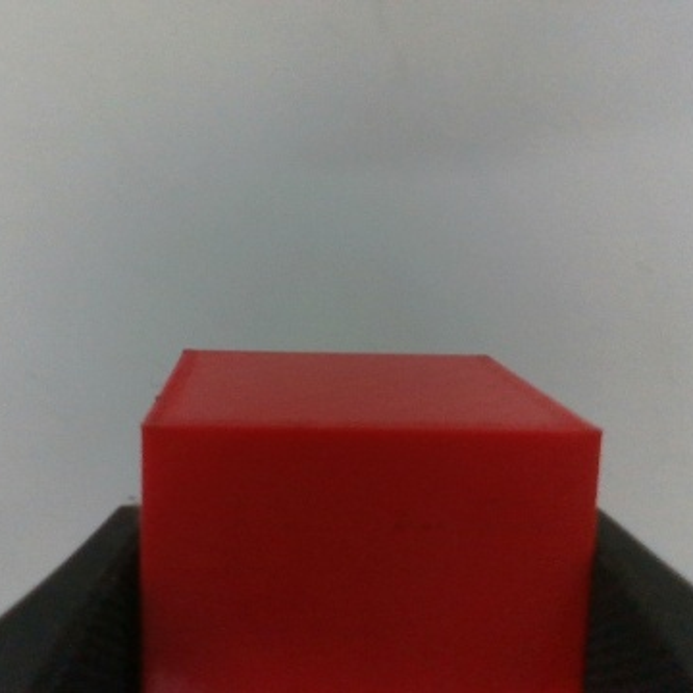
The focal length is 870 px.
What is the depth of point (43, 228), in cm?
25.3
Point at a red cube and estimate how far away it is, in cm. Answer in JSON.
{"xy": [368, 520], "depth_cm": 10.4}
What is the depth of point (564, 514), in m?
0.104
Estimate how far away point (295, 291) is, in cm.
25.2
